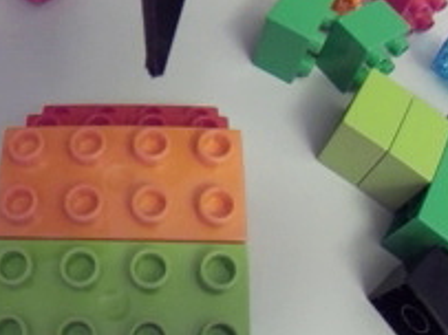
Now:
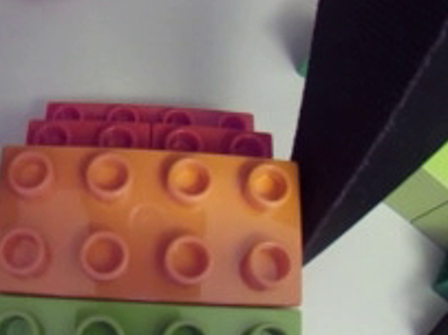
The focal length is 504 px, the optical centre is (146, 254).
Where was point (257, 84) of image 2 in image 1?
[219, 81]
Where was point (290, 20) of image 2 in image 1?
[247, 21]
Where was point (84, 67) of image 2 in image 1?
[69, 64]
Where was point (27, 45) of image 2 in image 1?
[22, 47]
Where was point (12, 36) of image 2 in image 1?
[10, 41]
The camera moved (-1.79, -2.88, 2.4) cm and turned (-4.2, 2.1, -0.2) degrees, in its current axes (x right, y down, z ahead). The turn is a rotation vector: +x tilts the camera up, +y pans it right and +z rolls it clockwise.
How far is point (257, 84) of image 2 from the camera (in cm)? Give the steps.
Same point in image 1: (219, 81)
Lens distortion: too large to triangulate
Estimated depth ≈ 17.0 cm
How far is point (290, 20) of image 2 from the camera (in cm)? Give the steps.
Same point in image 1: (247, 21)
Lens distortion: too large to triangulate
Estimated depth ≈ 17.7 cm
